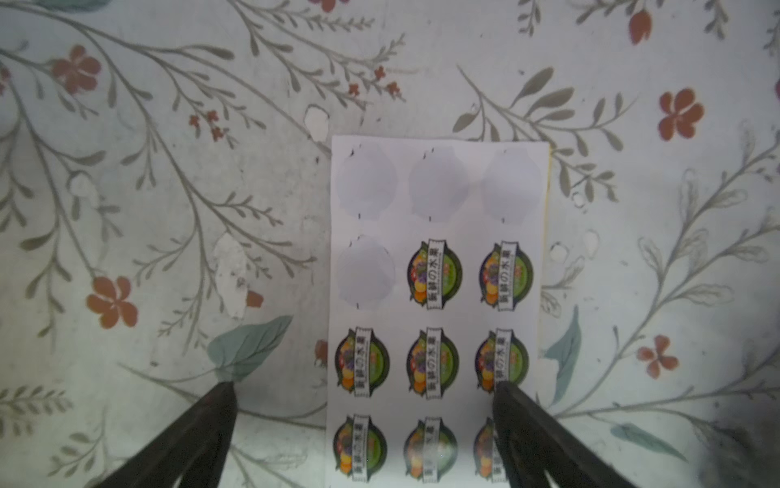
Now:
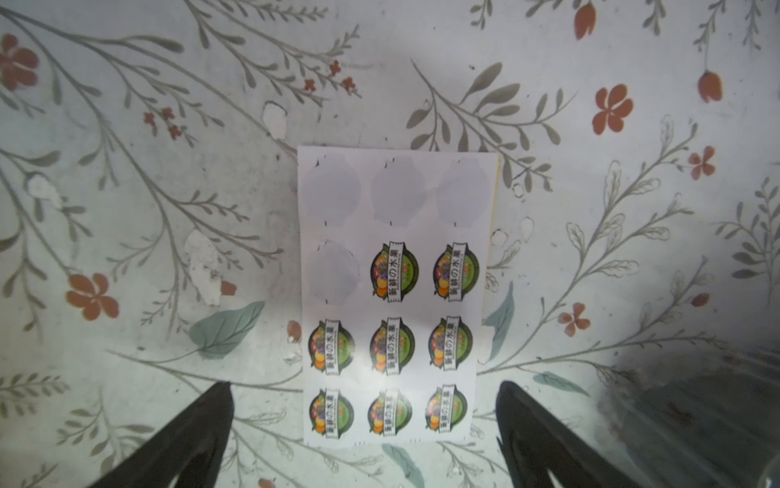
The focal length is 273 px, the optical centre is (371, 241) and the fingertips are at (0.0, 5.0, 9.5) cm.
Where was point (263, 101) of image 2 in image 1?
[306, 105]
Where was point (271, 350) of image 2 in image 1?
[295, 375]
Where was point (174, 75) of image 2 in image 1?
[223, 80]
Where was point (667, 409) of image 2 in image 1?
out of view
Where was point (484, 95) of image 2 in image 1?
[535, 100]
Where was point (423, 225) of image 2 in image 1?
[466, 221]
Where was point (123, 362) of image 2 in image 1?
[133, 379]
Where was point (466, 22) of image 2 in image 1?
[514, 30]
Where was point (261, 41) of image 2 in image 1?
[309, 49]
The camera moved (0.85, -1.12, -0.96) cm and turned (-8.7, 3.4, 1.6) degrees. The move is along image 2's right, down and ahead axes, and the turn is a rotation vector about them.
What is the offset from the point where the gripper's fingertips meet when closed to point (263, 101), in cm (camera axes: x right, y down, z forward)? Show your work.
In image 1: (306, 105)
Lens distortion: small
Corrected for the turn = (306, 105) rotated by (8.7, -3.4, -1.6) degrees = (277, 48)
Disparity in y = 48 − 101 = -53 px
Pixels from centre = 48 − 241 = -193 px
Depth = (focal length × move down − pixels from centre × move ahead) ÷ disparity = (273 × (-1.12) − (-193) × (-0.96)) ÷ (-53) = (-305.76 − 185.28) ÷ (-53) = -491.04 ÷ (-53) = 9.3 cm
Right of the camera ≈ -3.7 cm
Down from the camera ≈ -4.4 cm
Offset = (right, down, depth) − fingertips = (-3.7, -4.4, 9.3) − (0.0, 5.0, 9.5) = (-3.7, -9.4, -0.2) cm
Between the fingers? no
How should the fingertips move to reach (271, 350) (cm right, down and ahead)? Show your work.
In image 1: (295, 375)
Lens distortion: small
Corrected for the turn = (295, 375) rotated by (8.7, -3.4, -1.6) degrees = (285, 331)
Disparity in y = 331 − 350 = -19 px
Pixels from centre = 331 − 241 = 90 px
Depth = (focal length × move down − pixels from centre × move ahead) ÷ disparity = (273 × (-1.12) − 90 × (-0.96)) ÷ (-19) = (-305.76 − (-86.4)) ÷ (-19) = -219.36 ÷ (-19) = 11.5 cm
Right of the camera ≈ -4.2 cm
Down from the camera ≈ 4.3 cm
Offset = (right, down, depth) − fingertips = (-4.2, 4.3, 11.5) − (0.0, 5.0, 9.5) = (-4.2, -0.7, 2.0) cm
Between the fingers? no
